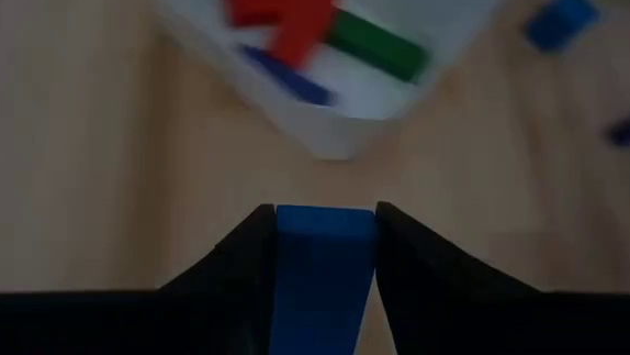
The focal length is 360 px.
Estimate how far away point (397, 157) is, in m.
0.243
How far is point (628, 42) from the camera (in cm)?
29.9
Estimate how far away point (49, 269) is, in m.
0.201
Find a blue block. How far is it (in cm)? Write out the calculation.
Pixel: (570, 13)
Endpoints: (545, 5), (573, 36)
Size in pixels = √((573 − 545)² + (36 − 5)²) = 42 px
Real size ≈ 3.2 cm
Distance = focal length × real size ÷ size in pixels = 360 × 3.2 ÷ 42 = 27.4 cm
